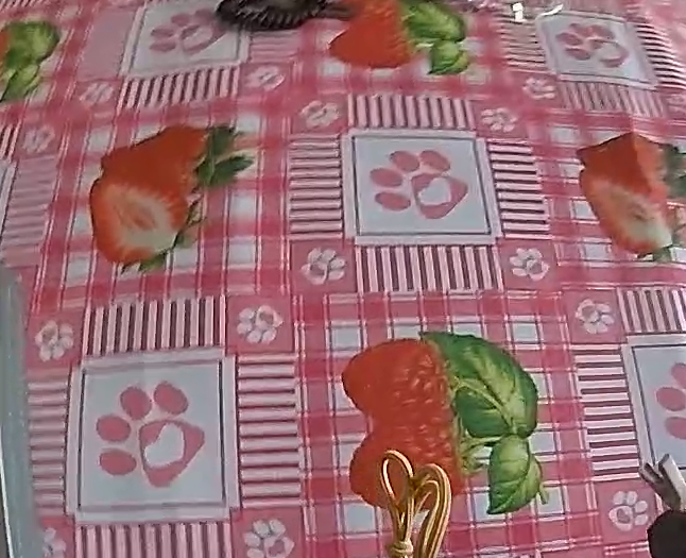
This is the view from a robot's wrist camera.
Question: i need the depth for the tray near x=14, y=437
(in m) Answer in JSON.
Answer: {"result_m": 0.244}

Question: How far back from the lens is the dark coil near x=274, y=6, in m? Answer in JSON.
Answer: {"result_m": 0.380}

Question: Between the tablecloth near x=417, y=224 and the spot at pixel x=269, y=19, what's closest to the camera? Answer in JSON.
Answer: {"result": "tablecloth near x=417, y=224"}

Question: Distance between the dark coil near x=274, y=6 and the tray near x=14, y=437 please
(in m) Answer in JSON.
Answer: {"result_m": 0.281}

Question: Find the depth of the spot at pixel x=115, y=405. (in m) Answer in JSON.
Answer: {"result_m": 0.271}

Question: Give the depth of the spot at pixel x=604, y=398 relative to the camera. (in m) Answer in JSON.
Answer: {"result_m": 0.282}

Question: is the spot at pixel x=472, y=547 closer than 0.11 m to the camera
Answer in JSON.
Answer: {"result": false}

